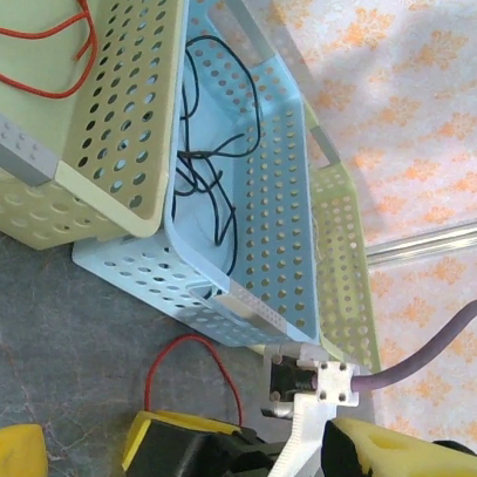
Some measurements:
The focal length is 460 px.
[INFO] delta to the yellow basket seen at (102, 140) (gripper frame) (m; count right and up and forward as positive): [-0.051, 0.023, 0.218]
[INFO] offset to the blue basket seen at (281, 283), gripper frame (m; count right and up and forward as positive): [0.087, -0.116, 0.301]
